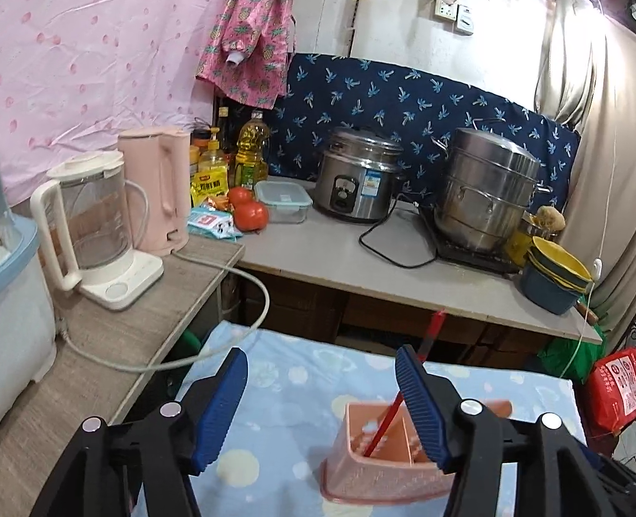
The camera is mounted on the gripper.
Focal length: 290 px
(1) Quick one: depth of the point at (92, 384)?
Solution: Somewhere near 26.0 centimetres.
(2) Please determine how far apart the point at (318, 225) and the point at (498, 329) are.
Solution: Around 62.7 centimetres, point to point.
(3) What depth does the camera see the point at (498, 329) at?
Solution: Close to 74.8 centimetres.
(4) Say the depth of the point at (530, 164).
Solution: It's 59.8 centimetres away.
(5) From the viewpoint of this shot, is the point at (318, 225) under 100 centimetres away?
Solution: yes
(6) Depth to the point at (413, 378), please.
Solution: 9.4 centimetres or so.
